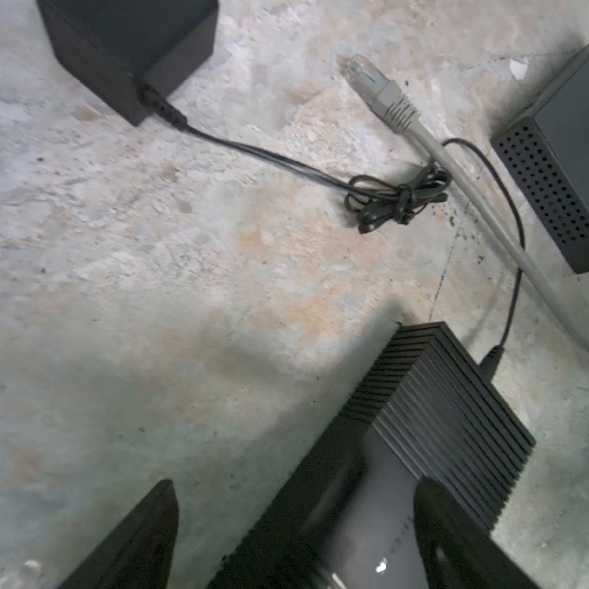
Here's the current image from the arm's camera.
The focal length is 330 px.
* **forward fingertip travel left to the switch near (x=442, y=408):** 1.3 inches
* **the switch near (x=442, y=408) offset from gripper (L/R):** Right 2.2 inches
